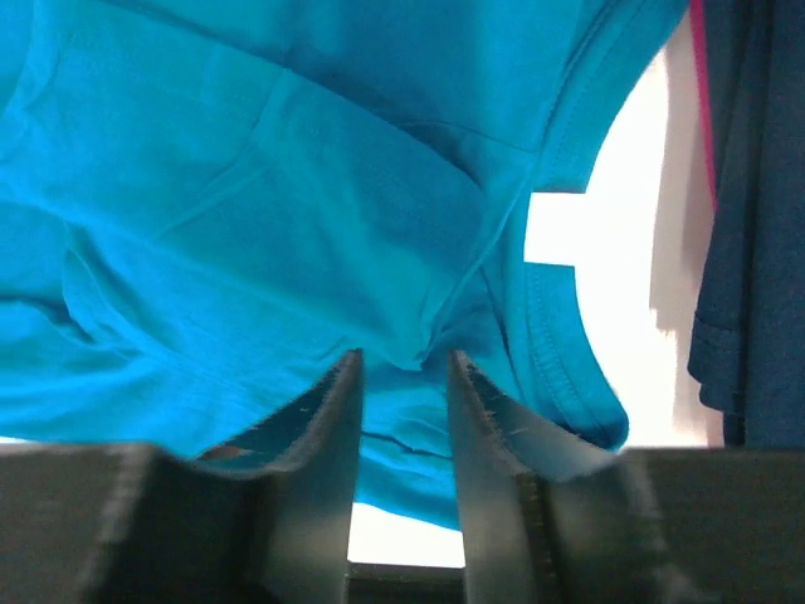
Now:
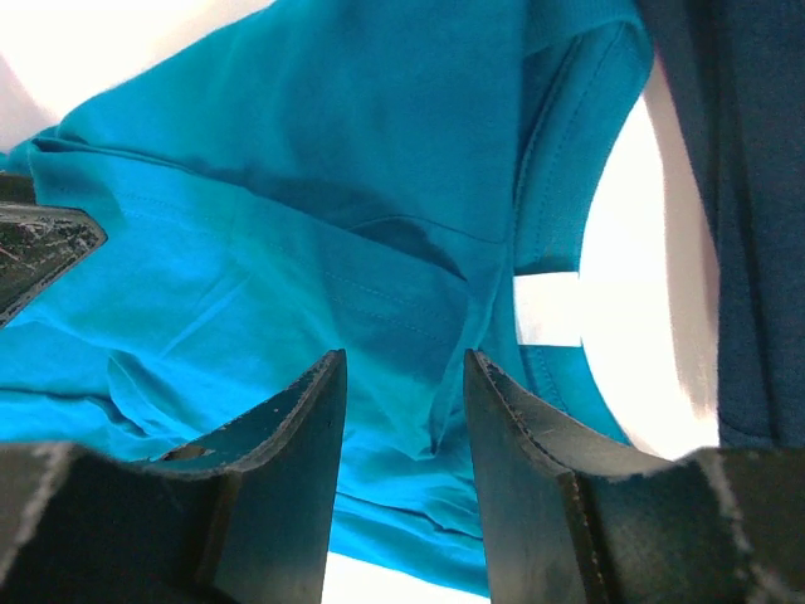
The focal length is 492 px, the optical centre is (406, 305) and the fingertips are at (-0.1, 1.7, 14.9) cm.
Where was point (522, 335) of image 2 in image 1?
[526, 252]
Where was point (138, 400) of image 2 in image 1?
[95, 299]
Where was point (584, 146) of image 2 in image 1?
[611, 81]
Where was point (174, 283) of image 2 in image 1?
[179, 163]
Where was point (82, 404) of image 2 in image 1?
[14, 306]
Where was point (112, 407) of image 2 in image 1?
[54, 310]
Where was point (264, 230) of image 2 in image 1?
[301, 114]
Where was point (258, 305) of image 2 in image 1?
[272, 195]
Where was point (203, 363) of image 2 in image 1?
[198, 251]
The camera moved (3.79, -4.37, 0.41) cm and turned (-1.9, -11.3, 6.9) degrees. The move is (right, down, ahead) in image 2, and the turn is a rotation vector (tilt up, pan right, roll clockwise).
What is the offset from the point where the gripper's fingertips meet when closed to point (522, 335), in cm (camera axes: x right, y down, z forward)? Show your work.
Same point in image 1: (526, 252)
Lens distortion: small
With the camera's turn undone = (526, 252) rotated by (1.9, 11.3, -6.9) degrees = (627, 210)
Parallax in y = 210 − 335 = -125 px
Pixels from centre = 210 − 305 = -95 px
Depth = (focal length × move down − pixels from centre × move ahead) / parallax = (492 × (-4.37) − (-95) × 0.41) / (-125) = (-2150.04 − (-38.95)) / (-125) = -2111.09 / (-125) = 16.9 cm
Right of the camera = (x − centre x) × depth / focal length = (522 − 406) × 16.9 / 492 = 4.0 cm
Down from the camera = (y − centre y) × depth / focal length = (335 − 305) × 16.9 / 492 = 1.0 cm
From the fingertips = (right, down, depth) − fingertips = (4.0, 1.0, 16.9) − (-0.1, 1.7, 14.9) = (4.1, -0.7, 2.0) cm
Between the fingers? no
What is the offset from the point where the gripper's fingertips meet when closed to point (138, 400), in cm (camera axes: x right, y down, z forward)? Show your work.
Same point in image 1: (95, 299)
Lens distortion: small
With the camera's turn undone = (95, 299) rotated by (1.9, 11.3, -6.9) degrees = (217, 312)
Parallax in y = 312 − 400 = -88 px
Pixels from centre = 312 − 305 = 7 px
Depth = (focal length × move down − pixels from centre × move ahead) / parallax = (492 × (-4.37) − 7 × 0.41) / (-88) = (-2150.04 − 2.87) / (-88) = -2152.91 / (-88) = 24.5 cm
Right of the camera = (x − centre x) × depth / focal length = (138 − 406) × 24.5 / 492 = -13.3 cm
Down from the camera = (y − centre y) × depth / focal length = (400 − 305) × 24.5 / 492 = 4.7 cm
From the fingertips = (right, down, depth) − fingertips = (-13.3, 4.7, 24.5) − (-0.1, 1.7, 14.9) = (-13.2, 3.0, 9.6) cm
Between the fingers? no
